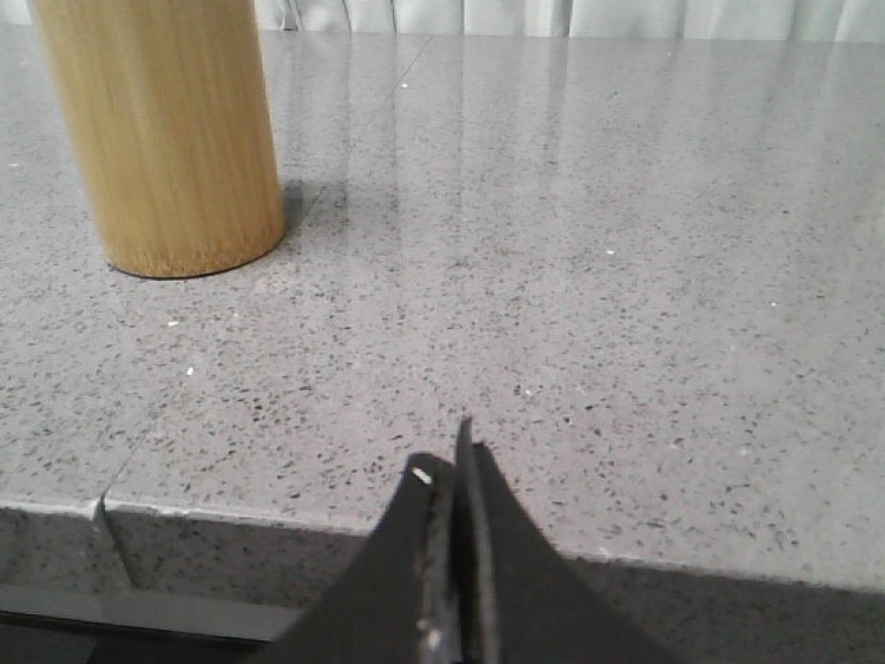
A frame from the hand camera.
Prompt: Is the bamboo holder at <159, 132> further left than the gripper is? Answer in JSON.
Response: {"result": true}

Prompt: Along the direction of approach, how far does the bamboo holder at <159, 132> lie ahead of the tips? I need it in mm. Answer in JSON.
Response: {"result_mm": 165}

